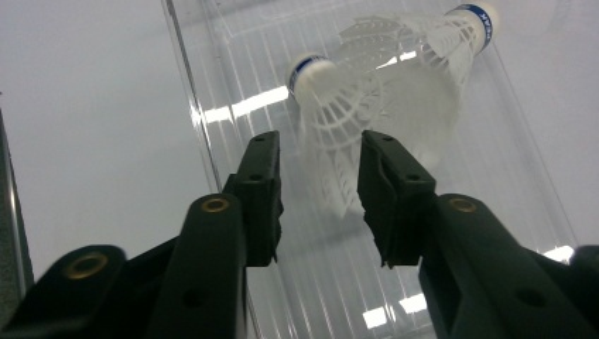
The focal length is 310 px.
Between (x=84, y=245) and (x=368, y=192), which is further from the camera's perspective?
(x=84, y=245)

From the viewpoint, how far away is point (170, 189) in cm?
16.7

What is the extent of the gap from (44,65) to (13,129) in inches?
1.60

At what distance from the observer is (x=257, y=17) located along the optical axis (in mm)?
180

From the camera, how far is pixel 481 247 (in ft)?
0.201

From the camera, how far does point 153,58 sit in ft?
0.586

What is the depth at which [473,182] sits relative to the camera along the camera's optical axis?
16.5 centimetres

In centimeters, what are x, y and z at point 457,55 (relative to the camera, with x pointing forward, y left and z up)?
(13.1, -6.8, 4.9)

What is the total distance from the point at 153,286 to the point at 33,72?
0.610 feet

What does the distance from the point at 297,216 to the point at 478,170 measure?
10.1cm

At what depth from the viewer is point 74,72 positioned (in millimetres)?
178

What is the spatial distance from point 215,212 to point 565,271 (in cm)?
7.5

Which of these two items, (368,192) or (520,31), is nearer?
(368,192)

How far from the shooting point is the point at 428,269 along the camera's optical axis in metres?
0.076

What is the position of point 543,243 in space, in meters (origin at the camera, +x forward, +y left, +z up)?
(0.160, -0.128, -0.039)

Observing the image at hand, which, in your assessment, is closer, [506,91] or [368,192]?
[368,192]

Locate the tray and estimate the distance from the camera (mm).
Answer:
(496, 168), 165 mm

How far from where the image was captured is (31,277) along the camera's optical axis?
0.525 feet
